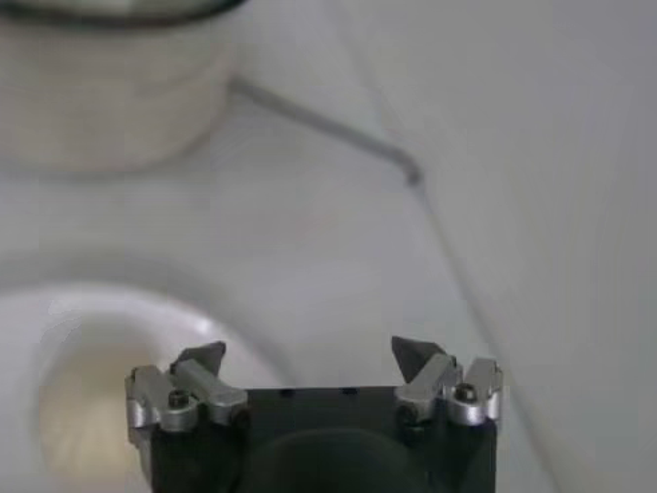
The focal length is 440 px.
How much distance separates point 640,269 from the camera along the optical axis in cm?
34.4

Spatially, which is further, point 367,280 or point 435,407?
point 367,280

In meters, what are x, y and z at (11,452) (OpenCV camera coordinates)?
(-0.185, 0.120, 0.240)

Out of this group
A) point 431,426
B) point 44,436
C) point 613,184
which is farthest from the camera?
point 613,184

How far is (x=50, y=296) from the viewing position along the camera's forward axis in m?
0.284

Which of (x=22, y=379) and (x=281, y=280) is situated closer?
(x=22, y=379)

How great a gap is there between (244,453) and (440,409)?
72 mm

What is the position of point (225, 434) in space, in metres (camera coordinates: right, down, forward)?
(-0.034, 0.062, 0.141)

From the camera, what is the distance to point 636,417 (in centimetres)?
34.4

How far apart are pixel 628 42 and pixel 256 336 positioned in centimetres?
36.6

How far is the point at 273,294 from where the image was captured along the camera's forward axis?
1.191 feet

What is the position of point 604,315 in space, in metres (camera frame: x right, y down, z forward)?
(0.215, 0.054, 0.357)

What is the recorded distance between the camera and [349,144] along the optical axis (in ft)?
1.457

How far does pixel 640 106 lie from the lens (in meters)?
0.349

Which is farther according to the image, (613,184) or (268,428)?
(613,184)

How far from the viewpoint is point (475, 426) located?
152mm

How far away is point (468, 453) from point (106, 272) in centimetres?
27.9

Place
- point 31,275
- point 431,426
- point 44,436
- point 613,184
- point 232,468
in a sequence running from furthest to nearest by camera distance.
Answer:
point 613,184, point 31,275, point 44,436, point 431,426, point 232,468

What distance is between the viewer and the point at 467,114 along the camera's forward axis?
438 millimetres

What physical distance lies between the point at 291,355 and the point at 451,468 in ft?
0.742

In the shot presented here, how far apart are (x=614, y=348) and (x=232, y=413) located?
0.329 metres

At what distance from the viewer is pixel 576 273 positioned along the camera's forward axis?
37.0 cm

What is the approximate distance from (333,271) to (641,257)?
9.27 inches
